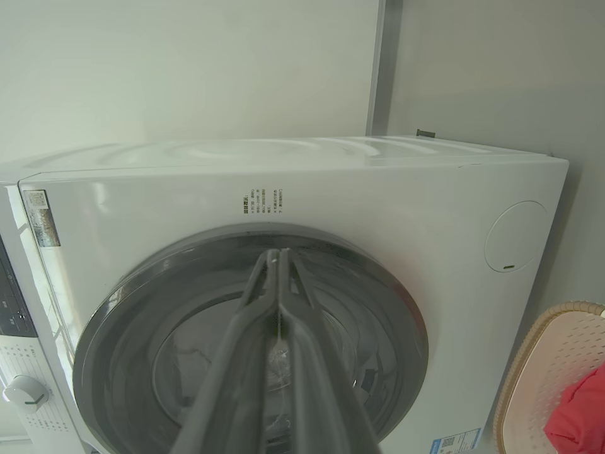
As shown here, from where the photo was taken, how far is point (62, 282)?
0.381 meters

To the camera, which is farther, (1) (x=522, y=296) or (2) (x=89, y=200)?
(1) (x=522, y=296)

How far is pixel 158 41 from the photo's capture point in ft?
2.792

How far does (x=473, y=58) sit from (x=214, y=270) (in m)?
0.664

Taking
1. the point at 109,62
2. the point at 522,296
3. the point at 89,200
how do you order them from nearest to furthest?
the point at 89,200
the point at 522,296
the point at 109,62

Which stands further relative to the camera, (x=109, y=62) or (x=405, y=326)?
(x=109, y=62)

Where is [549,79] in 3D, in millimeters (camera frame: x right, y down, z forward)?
(370, -220, 481)

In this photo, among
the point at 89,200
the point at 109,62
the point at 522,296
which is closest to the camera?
the point at 89,200

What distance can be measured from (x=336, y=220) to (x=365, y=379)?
10.30 inches

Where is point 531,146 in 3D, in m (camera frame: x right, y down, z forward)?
(0.374, -0.131, 0.523)

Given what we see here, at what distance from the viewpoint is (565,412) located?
393 millimetres

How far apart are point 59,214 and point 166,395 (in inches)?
11.95

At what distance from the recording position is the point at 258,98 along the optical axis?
0.945m

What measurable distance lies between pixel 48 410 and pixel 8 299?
0.216 m

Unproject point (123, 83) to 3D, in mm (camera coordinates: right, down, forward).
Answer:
(-498, -398, 870)

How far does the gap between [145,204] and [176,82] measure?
2.189 ft

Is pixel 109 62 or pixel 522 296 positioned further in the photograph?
pixel 109 62

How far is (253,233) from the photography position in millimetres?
356

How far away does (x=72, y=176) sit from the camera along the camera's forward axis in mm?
353

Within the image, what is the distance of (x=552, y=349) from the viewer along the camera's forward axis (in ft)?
1.274

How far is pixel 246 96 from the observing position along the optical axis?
0.938m

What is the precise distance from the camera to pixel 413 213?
42.6 cm

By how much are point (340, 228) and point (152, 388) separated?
36.5cm
